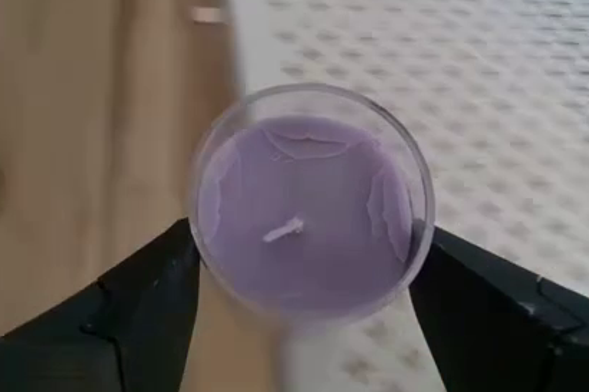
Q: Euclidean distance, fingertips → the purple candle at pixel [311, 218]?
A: Looks like 1.1 centimeters.
